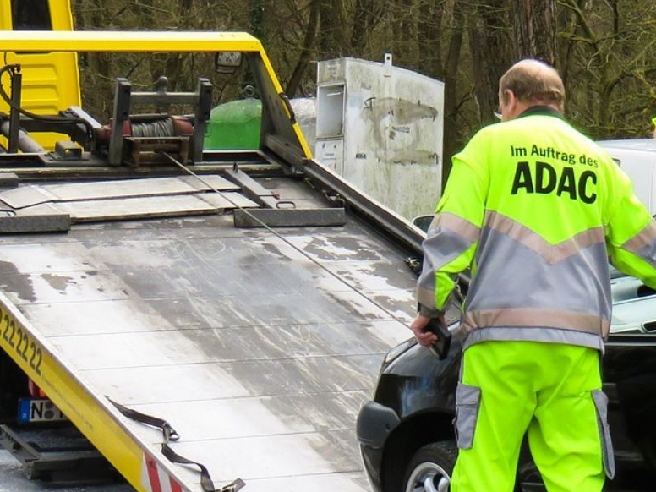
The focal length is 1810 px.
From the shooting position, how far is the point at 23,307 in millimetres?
8433

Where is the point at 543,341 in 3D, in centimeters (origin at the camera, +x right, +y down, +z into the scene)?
(67, 30, 562)

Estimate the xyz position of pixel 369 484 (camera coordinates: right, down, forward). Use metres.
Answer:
(0.17, 0.97, 7.39)

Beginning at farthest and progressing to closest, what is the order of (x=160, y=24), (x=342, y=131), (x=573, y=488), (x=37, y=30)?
(x=160, y=24) > (x=342, y=131) > (x=37, y=30) > (x=573, y=488)

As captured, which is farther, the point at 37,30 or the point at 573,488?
the point at 37,30

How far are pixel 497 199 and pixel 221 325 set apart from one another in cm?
305

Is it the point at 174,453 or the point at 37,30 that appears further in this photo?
the point at 37,30

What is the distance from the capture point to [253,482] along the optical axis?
7222mm

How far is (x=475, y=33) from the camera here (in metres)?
22.2

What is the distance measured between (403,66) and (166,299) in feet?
53.3

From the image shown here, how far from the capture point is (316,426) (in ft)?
25.5

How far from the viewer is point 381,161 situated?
53.0 ft

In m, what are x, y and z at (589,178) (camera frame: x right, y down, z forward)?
(0.84, -0.22, 5.78)

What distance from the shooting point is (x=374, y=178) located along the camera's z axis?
635 inches

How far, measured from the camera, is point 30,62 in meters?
12.6

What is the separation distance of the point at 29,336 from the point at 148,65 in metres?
16.8

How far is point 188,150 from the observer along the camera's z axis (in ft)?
34.6

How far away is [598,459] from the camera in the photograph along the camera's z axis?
5.71m

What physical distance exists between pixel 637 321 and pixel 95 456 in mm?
3298

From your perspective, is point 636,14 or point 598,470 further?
point 636,14

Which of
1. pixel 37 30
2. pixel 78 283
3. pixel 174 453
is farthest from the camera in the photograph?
pixel 37 30

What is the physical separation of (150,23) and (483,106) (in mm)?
4658

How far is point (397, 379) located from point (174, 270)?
265 centimetres
